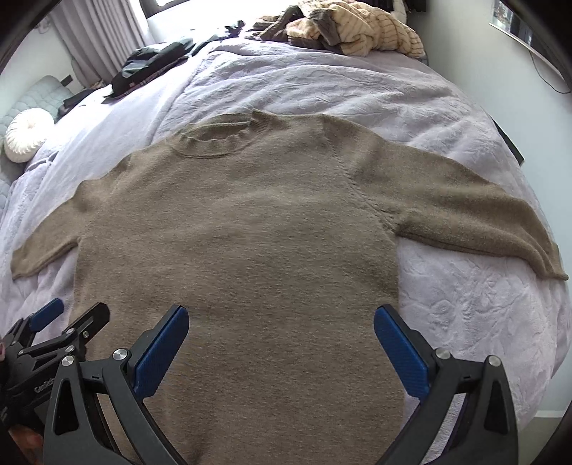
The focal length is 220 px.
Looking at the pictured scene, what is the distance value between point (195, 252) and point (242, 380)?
5.02 inches

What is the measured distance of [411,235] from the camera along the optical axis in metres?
0.190

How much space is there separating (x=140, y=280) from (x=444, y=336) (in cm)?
30.4

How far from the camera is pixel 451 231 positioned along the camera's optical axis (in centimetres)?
17.4

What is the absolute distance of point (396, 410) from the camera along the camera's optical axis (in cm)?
11.7

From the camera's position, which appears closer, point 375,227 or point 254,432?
point 254,432

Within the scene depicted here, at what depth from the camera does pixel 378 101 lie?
27.5cm

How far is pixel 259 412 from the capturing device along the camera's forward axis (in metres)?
0.134

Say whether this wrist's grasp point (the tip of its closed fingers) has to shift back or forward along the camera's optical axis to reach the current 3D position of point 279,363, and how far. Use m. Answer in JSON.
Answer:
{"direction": "forward", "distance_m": 0.024}

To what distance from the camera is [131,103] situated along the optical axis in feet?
1.330

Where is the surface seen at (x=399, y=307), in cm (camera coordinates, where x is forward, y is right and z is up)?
(17.0, 10.5, -5.6)

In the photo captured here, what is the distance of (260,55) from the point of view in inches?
16.45

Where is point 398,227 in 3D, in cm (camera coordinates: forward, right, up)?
(19.0, 11.2, 1.6)

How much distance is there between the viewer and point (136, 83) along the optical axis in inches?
18.49

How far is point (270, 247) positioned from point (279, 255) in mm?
12

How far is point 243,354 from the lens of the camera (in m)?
0.160

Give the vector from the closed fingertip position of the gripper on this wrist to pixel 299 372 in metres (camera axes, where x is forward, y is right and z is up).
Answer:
(0.018, 0.013, -0.061)

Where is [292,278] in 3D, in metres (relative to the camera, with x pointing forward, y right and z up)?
(0.184, 0.010, -0.029)

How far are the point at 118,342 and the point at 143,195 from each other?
0.190 meters

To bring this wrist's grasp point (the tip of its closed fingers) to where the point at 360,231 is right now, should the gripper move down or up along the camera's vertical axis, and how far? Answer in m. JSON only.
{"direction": "up", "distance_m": 0.048}

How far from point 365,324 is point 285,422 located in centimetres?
10.1

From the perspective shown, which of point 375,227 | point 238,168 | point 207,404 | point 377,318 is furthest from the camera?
point 238,168

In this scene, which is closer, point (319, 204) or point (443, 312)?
point (443, 312)

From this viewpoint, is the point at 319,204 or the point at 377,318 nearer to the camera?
the point at 377,318

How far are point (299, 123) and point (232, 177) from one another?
12.2 cm

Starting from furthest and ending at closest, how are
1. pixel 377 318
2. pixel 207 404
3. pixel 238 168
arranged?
pixel 238 168 > pixel 207 404 > pixel 377 318

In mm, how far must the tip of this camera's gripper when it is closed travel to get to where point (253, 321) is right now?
56
